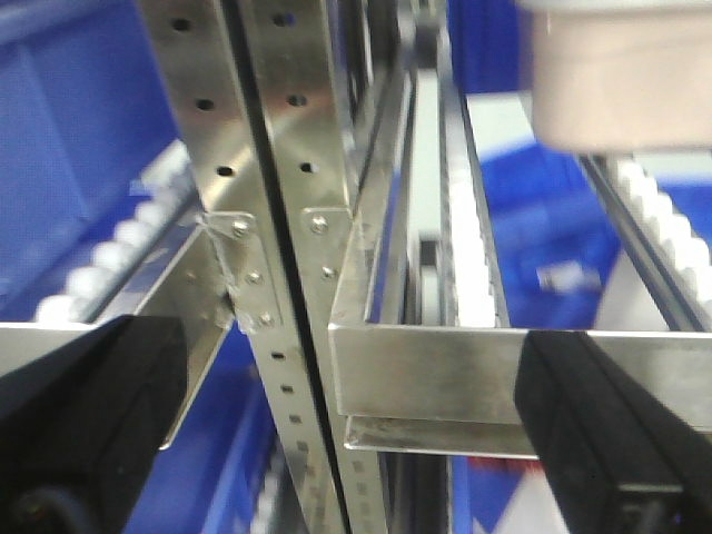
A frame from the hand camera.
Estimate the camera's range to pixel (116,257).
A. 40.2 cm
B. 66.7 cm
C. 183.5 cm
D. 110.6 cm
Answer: A
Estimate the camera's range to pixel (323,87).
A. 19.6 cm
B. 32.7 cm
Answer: B
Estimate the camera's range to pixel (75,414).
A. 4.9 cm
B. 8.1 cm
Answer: B
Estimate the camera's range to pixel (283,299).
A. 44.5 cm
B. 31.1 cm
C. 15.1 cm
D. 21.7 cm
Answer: A
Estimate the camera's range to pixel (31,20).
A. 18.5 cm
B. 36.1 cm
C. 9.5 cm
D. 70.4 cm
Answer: B
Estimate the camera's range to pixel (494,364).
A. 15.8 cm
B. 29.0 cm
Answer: B
